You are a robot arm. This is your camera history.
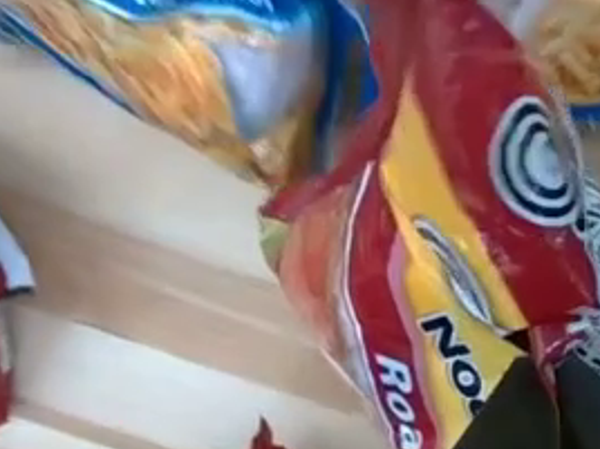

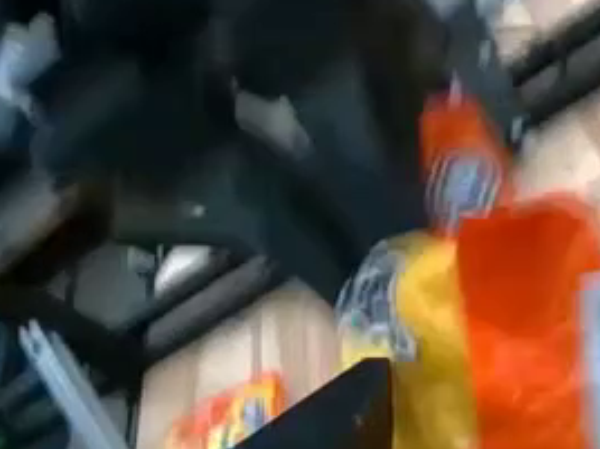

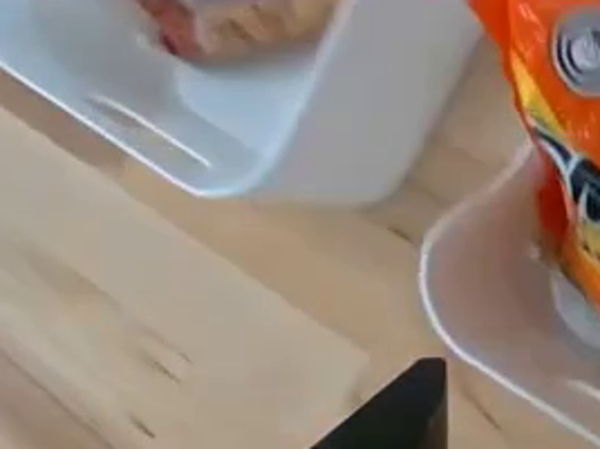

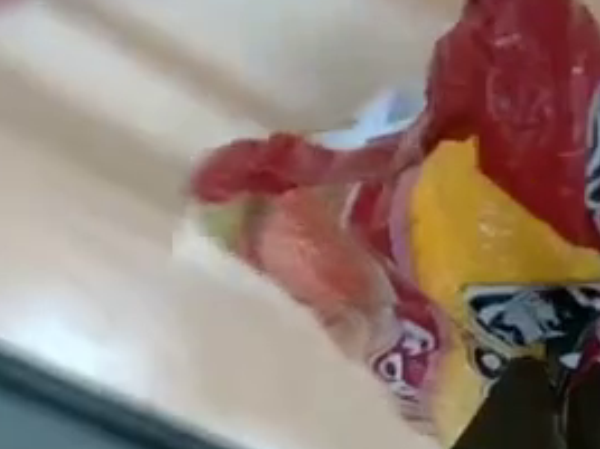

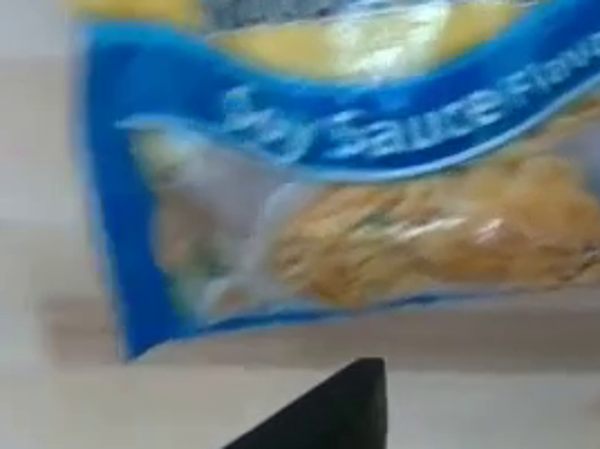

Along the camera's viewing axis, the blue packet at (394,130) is 140mm out.
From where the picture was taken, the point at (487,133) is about 137mm away.
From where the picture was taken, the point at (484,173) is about 140mm away.
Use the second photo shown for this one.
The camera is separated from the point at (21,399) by 784mm.
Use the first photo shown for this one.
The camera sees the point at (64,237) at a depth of 256mm.
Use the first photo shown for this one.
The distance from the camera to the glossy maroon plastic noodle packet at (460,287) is 107mm.
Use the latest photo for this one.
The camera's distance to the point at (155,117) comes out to 155mm.
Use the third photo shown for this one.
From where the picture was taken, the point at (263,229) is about 289mm away.
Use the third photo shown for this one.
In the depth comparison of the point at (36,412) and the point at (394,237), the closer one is the point at (394,237).
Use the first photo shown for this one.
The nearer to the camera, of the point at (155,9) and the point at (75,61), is the point at (155,9).
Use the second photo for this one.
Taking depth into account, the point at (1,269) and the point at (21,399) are 635mm apart.
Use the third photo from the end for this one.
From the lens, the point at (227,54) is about 283mm away.
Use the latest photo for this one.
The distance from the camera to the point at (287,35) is 140mm.
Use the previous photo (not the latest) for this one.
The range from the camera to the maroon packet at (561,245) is 94mm.
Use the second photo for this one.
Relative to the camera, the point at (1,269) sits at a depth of 202mm.
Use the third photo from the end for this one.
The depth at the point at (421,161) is 252mm.
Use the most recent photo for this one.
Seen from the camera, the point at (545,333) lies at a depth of 190mm.
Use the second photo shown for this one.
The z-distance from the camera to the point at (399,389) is 111mm.
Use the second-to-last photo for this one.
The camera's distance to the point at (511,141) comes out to 95mm.
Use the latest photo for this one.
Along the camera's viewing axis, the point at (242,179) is 154mm out.
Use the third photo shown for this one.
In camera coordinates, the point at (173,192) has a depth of 319mm.
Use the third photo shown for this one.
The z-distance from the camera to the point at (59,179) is 361mm.
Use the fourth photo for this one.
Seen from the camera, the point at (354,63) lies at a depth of 158mm.
